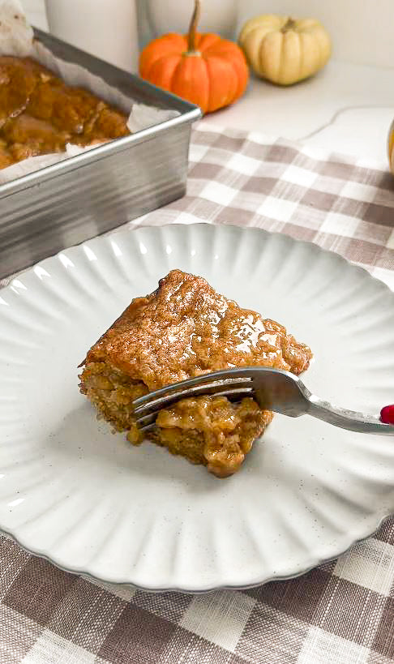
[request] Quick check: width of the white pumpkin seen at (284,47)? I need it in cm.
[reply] 7.1 cm.
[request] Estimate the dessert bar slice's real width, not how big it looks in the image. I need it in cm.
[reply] 8.1 cm.
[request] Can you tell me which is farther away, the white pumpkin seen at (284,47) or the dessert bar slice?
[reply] The white pumpkin.
